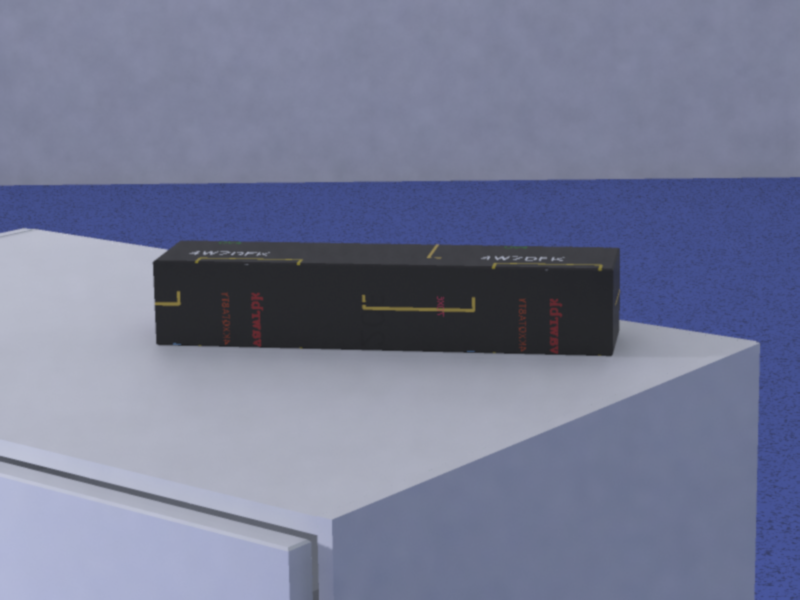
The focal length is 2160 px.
Input: How far away from the viewer does the box sit?
a: 23.2 inches
b: 37.4 inches
Output: b
Input: Give me a length estimate for the box.
a: 4.1 inches
b: 8.2 inches
Output: b
